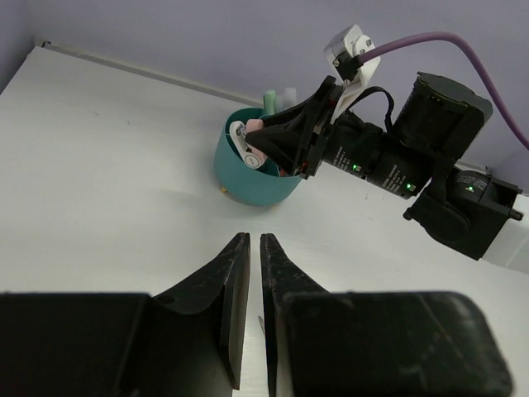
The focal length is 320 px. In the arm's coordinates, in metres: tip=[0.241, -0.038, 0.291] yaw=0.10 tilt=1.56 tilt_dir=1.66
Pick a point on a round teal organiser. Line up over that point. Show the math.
Round teal organiser: pixel (248, 182)
Going straight down, the gripper lands at: (174, 366)
Offset right in the image ≈ 0.059 m
Offset up in the image ≈ 0.239 m
Image right, in the arm's axes = (cos(yaw), sin(yaw)) = (cos(0.10), sin(0.10)) = (0.995, 0.100)
Image up, in the arm's axes = (-sin(yaw), cos(yaw)) = (-0.100, 0.995)
Move = offset right · image right + offset up · image up = 0.059 · (0.995, 0.100) + 0.239 · (-0.100, 0.995) = (0.035, 0.244) m
Goal = tip + move = (0.241, -0.038) + (0.035, 0.244) = (0.276, 0.206) m
Distance to move = √(0.035² + 0.244²) = 0.246 m
Lined up already (within 0.02 m)? 0.246 ≥ 0.02, so no
